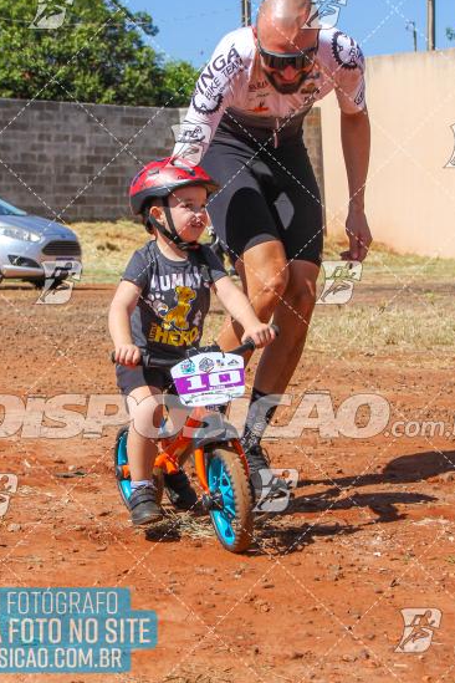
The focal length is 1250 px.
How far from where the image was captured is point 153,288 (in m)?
4.79

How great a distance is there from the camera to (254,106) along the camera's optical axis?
5371mm

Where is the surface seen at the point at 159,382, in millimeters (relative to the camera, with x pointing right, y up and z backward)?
(-263, -159, -4846)

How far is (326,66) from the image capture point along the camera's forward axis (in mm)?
5281

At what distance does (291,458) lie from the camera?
20.4 ft

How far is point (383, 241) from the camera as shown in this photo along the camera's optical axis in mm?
27729

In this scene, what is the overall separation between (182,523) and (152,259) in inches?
41.3

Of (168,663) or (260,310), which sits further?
(260,310)

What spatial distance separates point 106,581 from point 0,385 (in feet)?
13.6

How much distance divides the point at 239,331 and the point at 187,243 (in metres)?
0.61

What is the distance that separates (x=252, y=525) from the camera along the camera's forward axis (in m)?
4.43

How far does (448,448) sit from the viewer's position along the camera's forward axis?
21.2 ft

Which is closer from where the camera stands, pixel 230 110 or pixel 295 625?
pixel 295 625

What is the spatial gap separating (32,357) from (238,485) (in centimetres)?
519

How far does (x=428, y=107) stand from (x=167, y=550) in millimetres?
23043

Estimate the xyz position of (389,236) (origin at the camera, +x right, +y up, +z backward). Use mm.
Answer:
(3552, 2290, -27528)

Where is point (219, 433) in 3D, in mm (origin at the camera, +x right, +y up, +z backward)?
(-30, -340, -4639)

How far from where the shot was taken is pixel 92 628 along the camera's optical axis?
3.64 meters

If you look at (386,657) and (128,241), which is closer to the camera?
(386,657)

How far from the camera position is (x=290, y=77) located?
513 cm

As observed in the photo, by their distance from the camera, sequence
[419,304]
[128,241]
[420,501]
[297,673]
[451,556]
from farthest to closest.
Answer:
[128,241] → [419,304] → [420,501] → [451,556] → [297,673]

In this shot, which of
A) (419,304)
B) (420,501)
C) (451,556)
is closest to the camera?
(451,556)

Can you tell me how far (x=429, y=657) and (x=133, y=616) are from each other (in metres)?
0.89
